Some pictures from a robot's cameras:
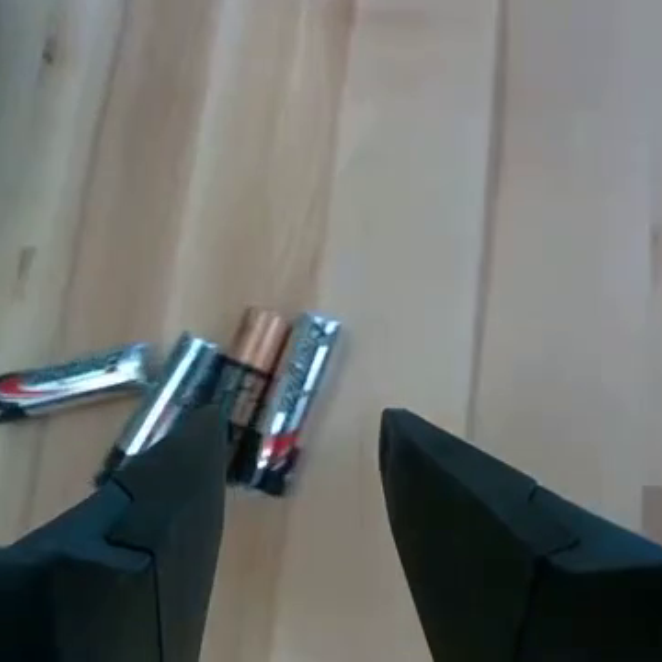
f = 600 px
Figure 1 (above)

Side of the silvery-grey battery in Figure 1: left.
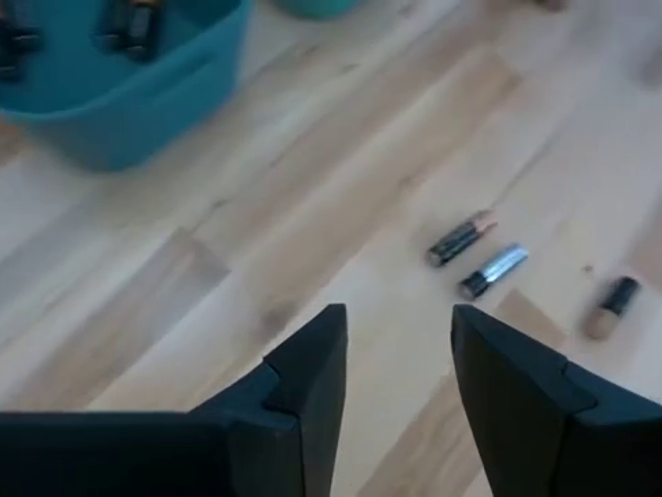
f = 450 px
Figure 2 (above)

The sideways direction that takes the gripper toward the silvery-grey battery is right.
